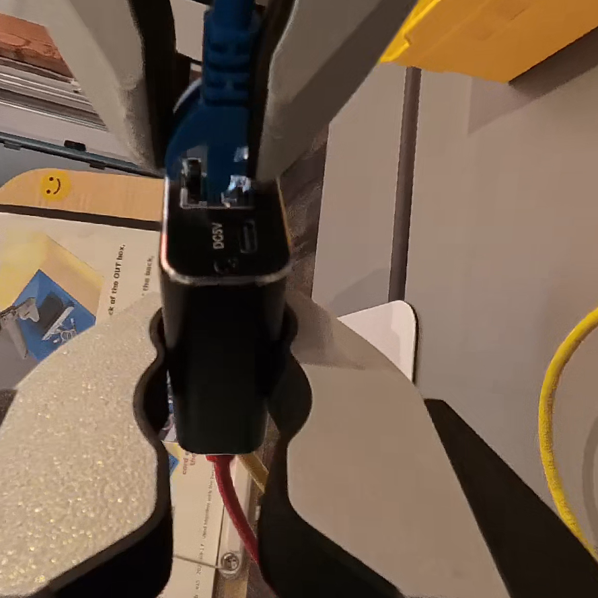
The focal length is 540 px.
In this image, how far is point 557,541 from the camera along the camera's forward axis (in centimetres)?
7.4

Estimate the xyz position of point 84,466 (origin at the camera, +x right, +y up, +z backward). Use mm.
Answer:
(-32, -25, -74)

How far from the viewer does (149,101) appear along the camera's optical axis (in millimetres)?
82

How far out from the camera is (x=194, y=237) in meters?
0.09

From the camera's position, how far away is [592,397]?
0.31 metres

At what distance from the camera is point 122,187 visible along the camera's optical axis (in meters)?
0.41

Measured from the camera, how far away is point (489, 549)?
0.07 meters

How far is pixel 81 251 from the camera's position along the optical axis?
1.287 ft

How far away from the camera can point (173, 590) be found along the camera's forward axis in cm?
34.0

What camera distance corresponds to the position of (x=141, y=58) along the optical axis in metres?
0.08
